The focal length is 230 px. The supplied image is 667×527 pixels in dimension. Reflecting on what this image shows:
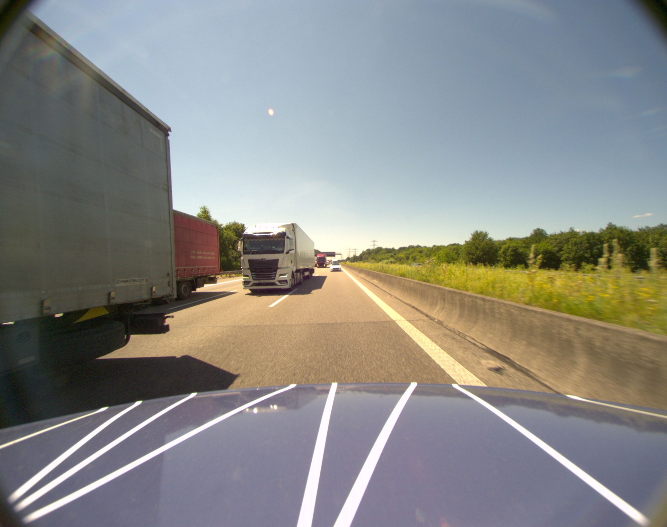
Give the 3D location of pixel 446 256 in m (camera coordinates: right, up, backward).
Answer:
(28.09, 2.45, -59.05)

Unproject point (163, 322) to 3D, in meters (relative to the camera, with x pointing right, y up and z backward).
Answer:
(-3.02, -0.99, -4.12)

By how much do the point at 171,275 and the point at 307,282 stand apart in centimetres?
1607

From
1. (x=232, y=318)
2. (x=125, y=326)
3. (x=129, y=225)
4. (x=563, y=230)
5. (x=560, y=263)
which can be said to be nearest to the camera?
(x=129, y=225)

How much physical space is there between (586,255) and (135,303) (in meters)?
89.7

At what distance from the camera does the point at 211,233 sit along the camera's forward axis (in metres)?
13.4

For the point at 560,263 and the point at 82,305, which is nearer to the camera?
the point at 82,305

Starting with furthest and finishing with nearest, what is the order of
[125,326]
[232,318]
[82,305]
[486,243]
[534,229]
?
[534,229], [486,243], [232,318], [125,326], [82,305]

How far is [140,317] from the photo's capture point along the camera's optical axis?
12.5 feet

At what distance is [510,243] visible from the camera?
7326cm

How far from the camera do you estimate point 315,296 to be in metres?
11.5

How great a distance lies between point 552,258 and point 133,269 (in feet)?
306

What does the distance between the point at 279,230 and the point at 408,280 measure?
29.1ft

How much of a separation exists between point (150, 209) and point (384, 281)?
35.0 ft

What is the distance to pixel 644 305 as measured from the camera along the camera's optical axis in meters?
3.37

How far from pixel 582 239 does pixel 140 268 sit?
293 ft

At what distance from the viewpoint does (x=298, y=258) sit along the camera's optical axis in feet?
50.3

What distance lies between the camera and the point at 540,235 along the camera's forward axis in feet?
251

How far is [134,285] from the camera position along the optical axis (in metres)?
3.33

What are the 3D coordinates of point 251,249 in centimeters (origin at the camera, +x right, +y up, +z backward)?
(-461, 89, -1289)

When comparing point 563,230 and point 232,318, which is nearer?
point 232,318

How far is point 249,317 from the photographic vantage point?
7383mm

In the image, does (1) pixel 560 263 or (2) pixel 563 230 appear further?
(2) pixel 563 230
